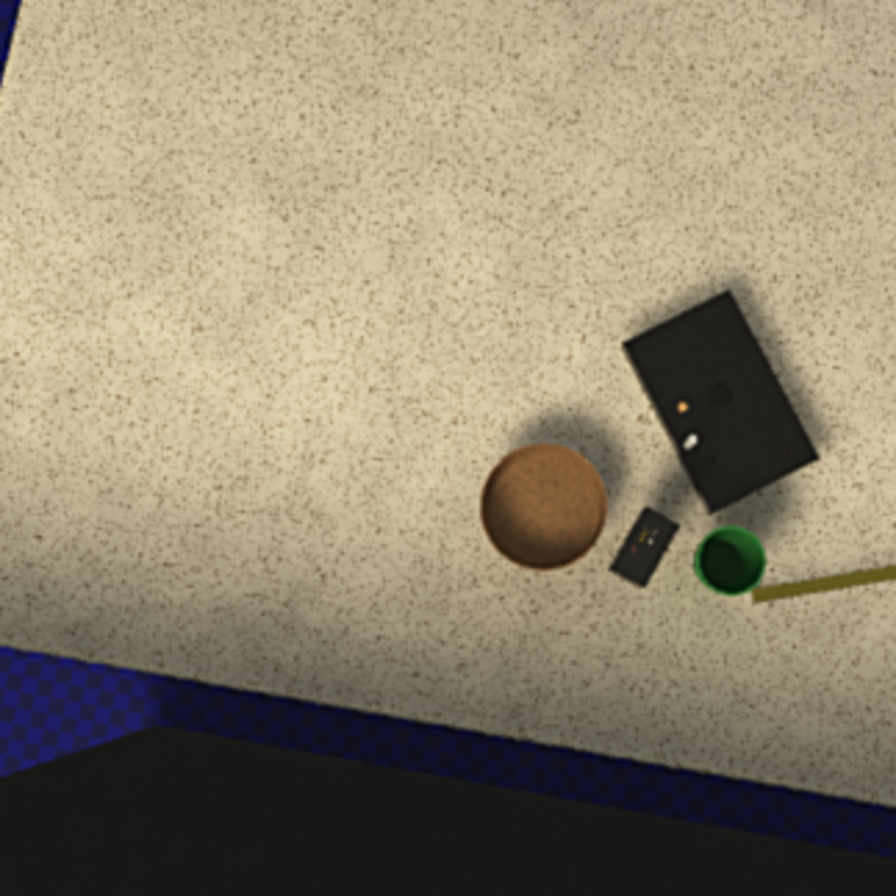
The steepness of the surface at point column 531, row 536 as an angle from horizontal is 0°.
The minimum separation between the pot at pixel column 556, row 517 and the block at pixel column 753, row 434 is 2.9in.
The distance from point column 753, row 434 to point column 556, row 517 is 7.3in.
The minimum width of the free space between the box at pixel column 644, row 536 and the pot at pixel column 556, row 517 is 0.8in.
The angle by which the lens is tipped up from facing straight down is 9°.
